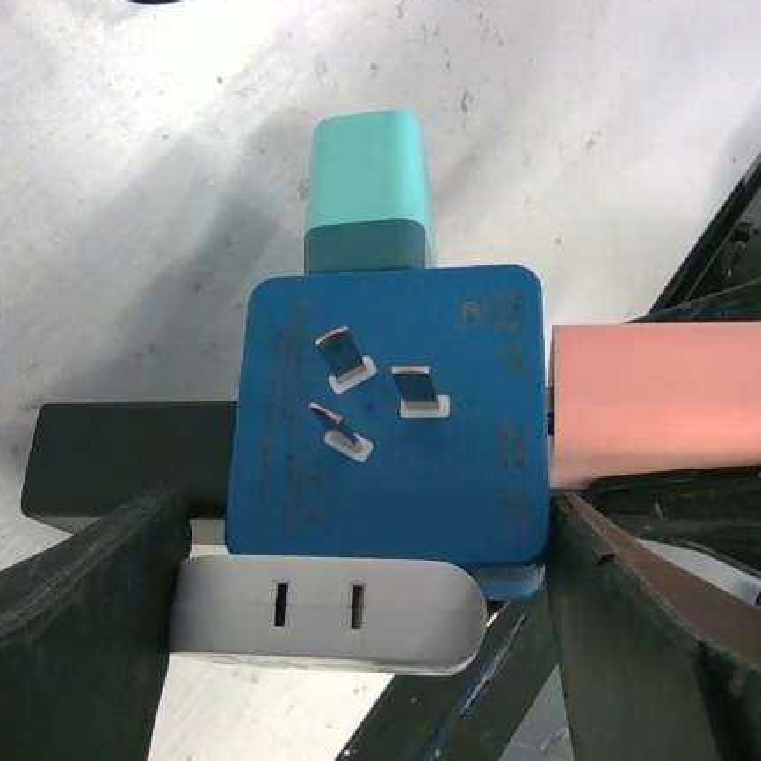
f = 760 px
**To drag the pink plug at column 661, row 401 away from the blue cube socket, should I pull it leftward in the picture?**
no

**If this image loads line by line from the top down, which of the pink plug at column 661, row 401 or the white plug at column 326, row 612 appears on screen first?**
the pink plug

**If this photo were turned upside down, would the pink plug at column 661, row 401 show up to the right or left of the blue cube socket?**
left

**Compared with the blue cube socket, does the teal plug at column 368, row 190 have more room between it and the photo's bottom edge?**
yes

